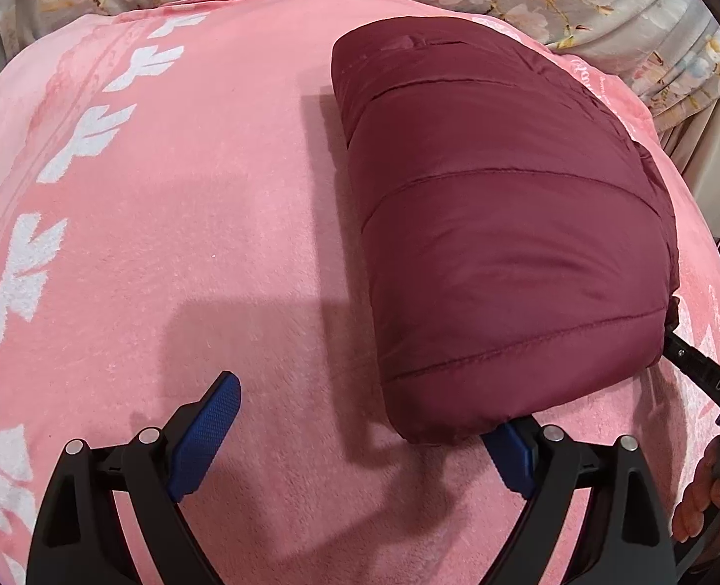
Pixel (438, 347) appears at a camera distance of eighty-three millimetres.
The straight-line distance between pixel (195, 120) and pixel (342, 529) is two hundred eighty-one millimetres.
Pixel (143, 332) is at a depth of one hundred eighteen millimetres.
The distance from the camera to pixel (300, 502) comes out to one hundred millimetres.
Of pixel (195, 120) and pixel (342, 529), nearest the camera position is pixel (342, 529).
